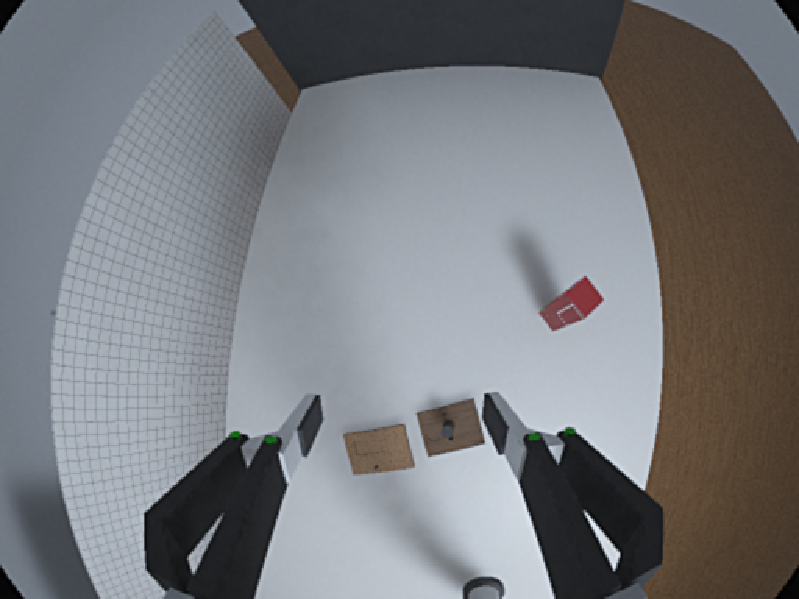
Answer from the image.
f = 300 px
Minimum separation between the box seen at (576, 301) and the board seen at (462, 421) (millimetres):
189
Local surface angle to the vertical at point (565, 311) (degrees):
0
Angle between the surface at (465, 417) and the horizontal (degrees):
0
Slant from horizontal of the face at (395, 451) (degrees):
0
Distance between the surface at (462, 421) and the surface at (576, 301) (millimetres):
284
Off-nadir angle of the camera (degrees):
18
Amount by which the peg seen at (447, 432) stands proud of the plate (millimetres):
56
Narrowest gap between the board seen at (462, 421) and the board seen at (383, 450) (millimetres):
28
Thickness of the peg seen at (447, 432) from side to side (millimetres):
21
